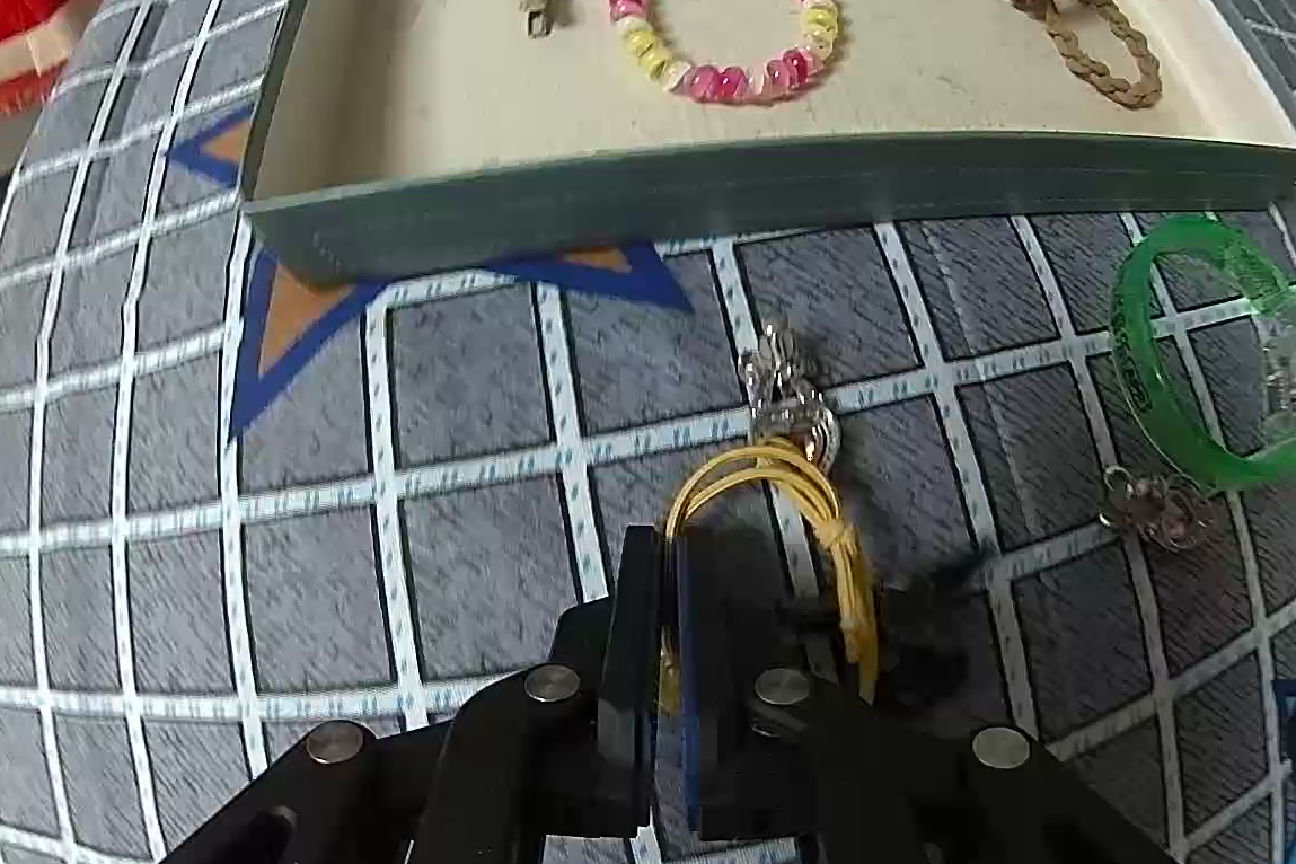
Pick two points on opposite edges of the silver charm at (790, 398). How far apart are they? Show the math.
True size ≈ 1.4 cm
Edges: (751, 416), (815, 388)
Size in the image = √((815 - 751)² + (416 - 388)²) = 70 px
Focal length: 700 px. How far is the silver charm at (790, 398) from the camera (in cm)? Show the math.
Distance from the camera = focal length · true size / size in the image = 700 · 1.4 / 70 = 14.0 cm
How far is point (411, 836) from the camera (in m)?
0.063
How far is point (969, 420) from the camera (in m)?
0.139
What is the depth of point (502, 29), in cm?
17.3
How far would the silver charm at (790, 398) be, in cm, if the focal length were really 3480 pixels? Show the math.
Distance from the camera = focal length · true size / size in the image = 3480 · 1.4 / 70 = 69.6 cm
